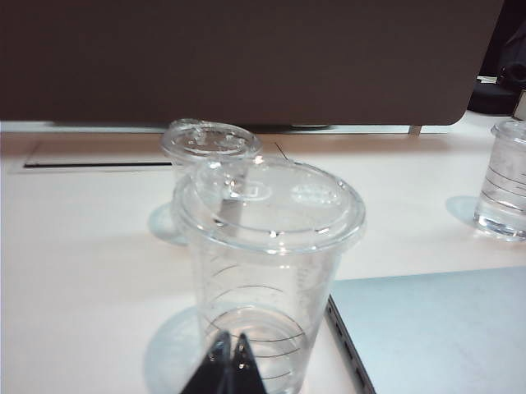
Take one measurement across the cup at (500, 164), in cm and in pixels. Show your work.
Physical span: about 13.8 cm
Endpoints: (500, 122), (500, 238)
Span in the image = 238 - 122 = 116 px
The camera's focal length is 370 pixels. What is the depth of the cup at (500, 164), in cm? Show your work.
Depth = focal length * physical span / span in the image = 370 * 13.8 / 116 = 44.0 cm
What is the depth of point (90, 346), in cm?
27.1
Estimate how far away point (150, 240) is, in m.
0.390
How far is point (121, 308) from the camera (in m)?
0.305
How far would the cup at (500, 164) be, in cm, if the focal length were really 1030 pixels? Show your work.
Depth = focal length * physical span / span in the image = 1030 * 13.8 / 116 = 122.5 cm
